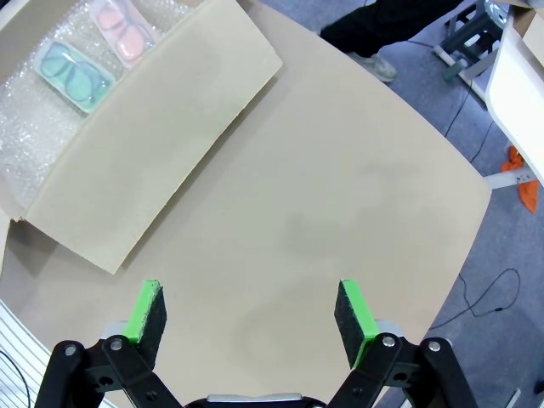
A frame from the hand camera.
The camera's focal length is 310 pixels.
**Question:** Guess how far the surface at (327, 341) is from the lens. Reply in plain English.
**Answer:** The camera is 36.5 centimeters from the surface at (327, 341).

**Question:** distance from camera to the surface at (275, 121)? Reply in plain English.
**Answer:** The camera is 38.3 centimeters from the surface at (275, 121).

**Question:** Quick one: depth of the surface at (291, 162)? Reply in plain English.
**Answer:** Maybe 38.0 centimeters.

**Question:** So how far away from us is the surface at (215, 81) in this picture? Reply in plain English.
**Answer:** Roughly 32.1 centimeters from the viewpoint.

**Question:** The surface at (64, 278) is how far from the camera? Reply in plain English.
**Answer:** About 32.8 centimeters.

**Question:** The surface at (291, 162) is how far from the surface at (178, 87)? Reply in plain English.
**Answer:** Close to 16.5 centimeters.

